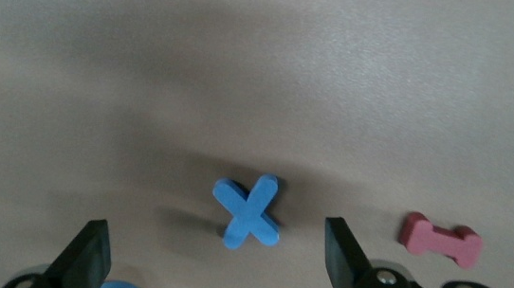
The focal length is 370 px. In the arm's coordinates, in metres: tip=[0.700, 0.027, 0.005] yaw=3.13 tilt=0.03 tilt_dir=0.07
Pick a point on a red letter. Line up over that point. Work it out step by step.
Red letter: at (441, 239)
Spot straight below the gripper: (219, 215)
Error right in the image ~ 0.101 m
Error up in the image ~ -0.008 m
Image right, in the arm's axes = (cos(yaw), sin(yaw)) = (cos(3.13), sin(3.13)) = (-1.000, 0.012)
Image up, in the arm's axes = (-sin(yaw), cos(yaw)) = (-0.012, -1.000)
Move = error right * image right + error up * image up = 0.101 * (-1.000, 0.012) + (-0.008) * (-0.012, -1.000) = (-0.101, 0.009) m
Goal = tip + move = (0.700, 0.027) + (-0.101, 0.009) = (0.599, 0.036) m
Distance to move = sqrt((-0.101)**2 + 0.009**2) = 0.101 m
Lined up to begin with (within 0.02 m)? 0.101 >= 0.02, so no
